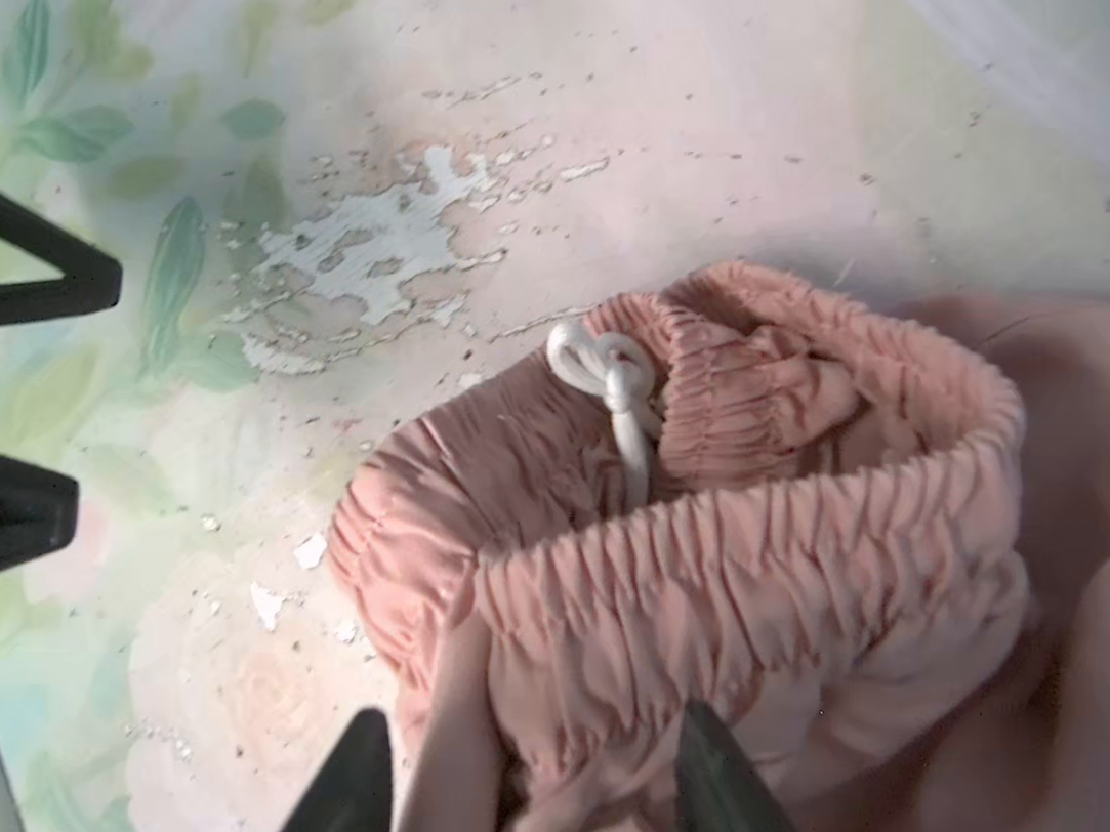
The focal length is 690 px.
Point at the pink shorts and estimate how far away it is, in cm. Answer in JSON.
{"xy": [796, 552], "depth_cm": 12.5}
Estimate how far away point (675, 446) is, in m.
0.164
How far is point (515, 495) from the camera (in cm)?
15.6
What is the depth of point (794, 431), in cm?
17.0
